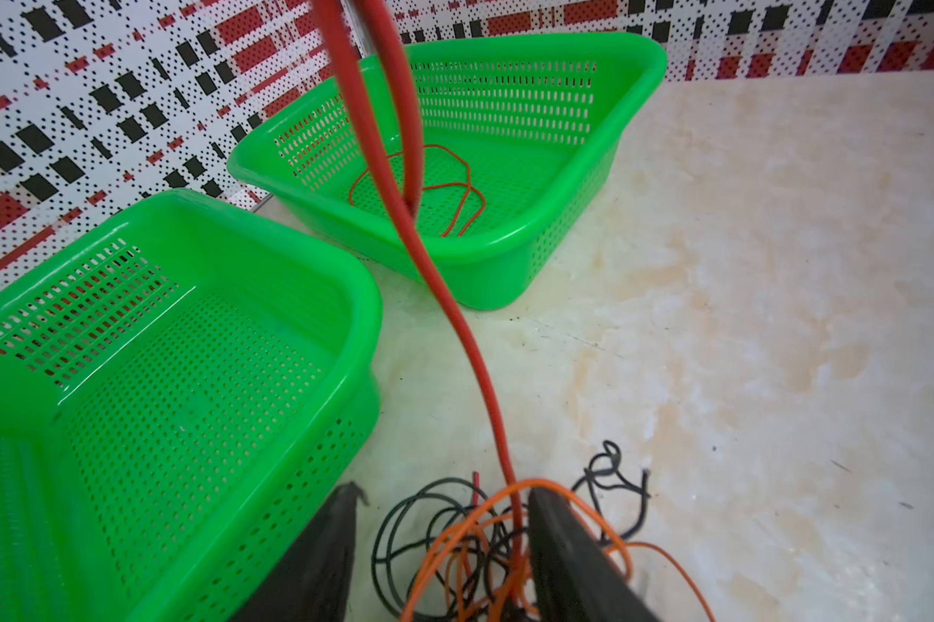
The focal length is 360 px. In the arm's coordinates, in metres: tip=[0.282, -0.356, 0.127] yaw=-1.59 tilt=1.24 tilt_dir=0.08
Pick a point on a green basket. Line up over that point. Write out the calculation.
Green basket: at (153, 391)
Going straight down, the gripper lands at: (510, 575)
Gap right in the picture ≈ -0.304 m
Gap up in the picture ≈ 0.140 m
Picture right, in the arm's axes = (cos(yaw), sin(yaw)) = (cos(-1.59), sin(-1.59)) = (-0.019, -1.000)
Picture up, in the arm's axes = (-sin(yaw), cos(yaw)) = (1.000, -0.019)
Move = gap right · picture right + gap up · picture up = -0.304 · (-0.019, -1.000) + 0.140 · (1.000, -0.019) = (0.146, 0.301) m
Goal = tip + move = (0.282, -0.356) + (0.146, 0.301) = (0.428, -0.055) m
Distance to move = √(0.146² + 0.301²) = 0.335 m
Lined up before the move (within 0.02 m)? 0.335 ≥ 0.02, so no
